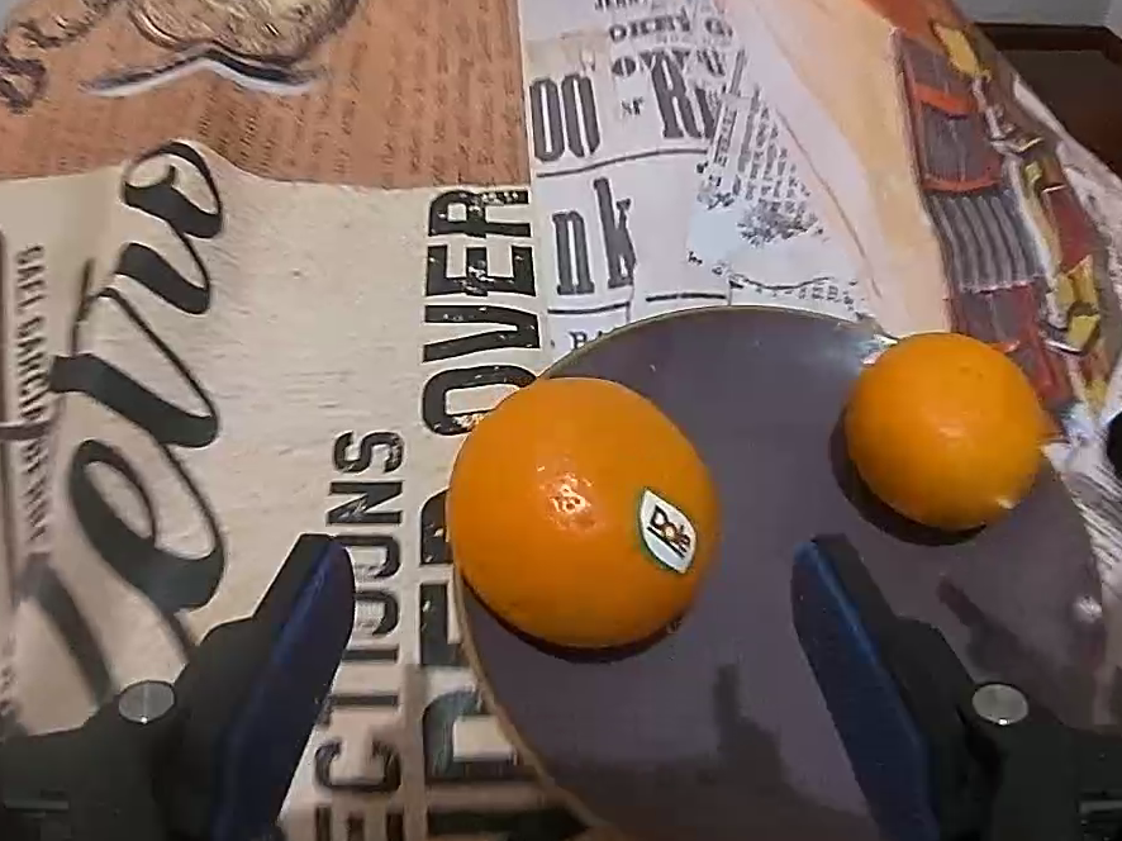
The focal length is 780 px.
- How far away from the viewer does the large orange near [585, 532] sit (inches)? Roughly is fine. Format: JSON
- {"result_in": 7}
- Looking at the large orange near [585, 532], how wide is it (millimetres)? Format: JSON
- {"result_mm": 65}
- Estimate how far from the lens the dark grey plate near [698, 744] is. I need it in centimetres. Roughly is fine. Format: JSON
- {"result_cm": 18}
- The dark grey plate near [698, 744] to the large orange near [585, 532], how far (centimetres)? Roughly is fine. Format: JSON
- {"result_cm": 7}
